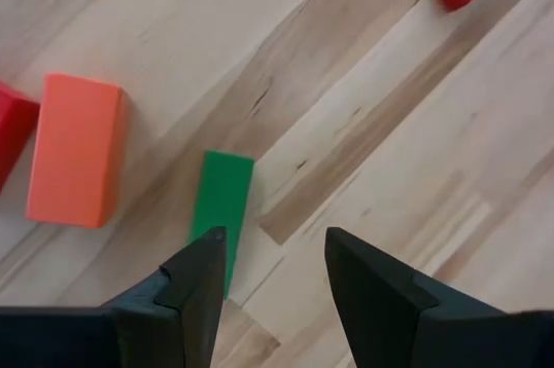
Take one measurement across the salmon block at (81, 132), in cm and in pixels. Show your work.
True size ≈ 5.8 cm
Edges: (69, 223), (89, 79)
Size in pixels = √((89 - 69)² + (223 - 79)²) = 145 px
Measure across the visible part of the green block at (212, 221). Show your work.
True size ≈ 2.4 cm
Edges: (194, 218), (241, 227)
Size in pixels = √((241 - 194)² + (227 - 218)²) = 48 px
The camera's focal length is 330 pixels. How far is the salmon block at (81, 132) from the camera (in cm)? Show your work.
Distance from the camera = focal length · true size / size in pixels = 330 · 5.8 / 145 = 13.2 cm
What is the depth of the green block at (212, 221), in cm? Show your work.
Distance from the camera = focal length · true size / size in pixels = 330 · 2.4 / 48 = 16.5 cm
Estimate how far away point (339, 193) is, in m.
0.18
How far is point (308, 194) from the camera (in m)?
0.18
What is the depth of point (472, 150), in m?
0.20
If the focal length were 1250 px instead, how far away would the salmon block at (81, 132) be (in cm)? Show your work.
Distance from the camera = focal length · true size / size in pixels = 1250 · 5.8 / 145 = 50.0 cm
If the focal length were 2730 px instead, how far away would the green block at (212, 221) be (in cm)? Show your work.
Distance from the camera = focal length · true size / size in pixels = 2730 · 2.4 / 48 = 136.5 cm
